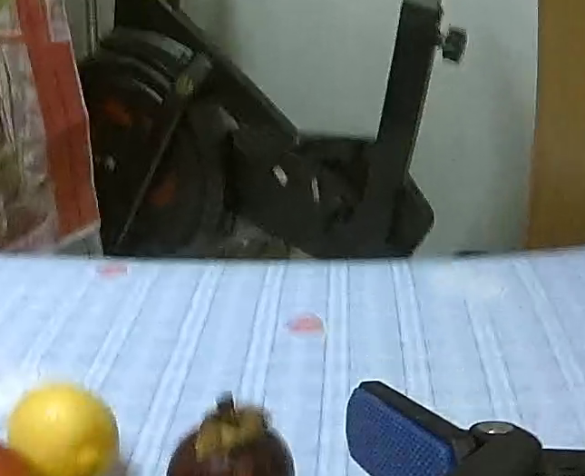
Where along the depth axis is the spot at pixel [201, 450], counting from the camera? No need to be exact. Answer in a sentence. Relative to the camera, the spot at pixel [201, 450] sits at a depth of 11 inches.
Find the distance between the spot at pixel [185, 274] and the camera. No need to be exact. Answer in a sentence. In camera coordinates, the spot at pixel [185, 274] has a depth of 20 inches.
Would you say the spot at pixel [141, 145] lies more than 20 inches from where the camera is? Yes
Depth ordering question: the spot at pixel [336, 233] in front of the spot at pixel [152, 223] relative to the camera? Yes
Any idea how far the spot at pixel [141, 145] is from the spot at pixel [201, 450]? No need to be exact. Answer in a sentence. A straight line from the spot at pixel [141, 145] to the spot at pixel [201, 450] would be 40 inches long.
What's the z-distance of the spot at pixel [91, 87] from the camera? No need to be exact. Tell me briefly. The spot at pixel [91, 87] sits 49 inches from the camera.
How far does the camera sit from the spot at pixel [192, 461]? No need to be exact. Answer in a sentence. The estimated depth of the spot at pixel [192, 461] from the camera is 11 inches.
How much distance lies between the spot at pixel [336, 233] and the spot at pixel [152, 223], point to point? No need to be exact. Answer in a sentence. Measured in 3D, the distance from the spot at pixel [336, 233] to the spot at pixel [152, 223] is 15 inches.
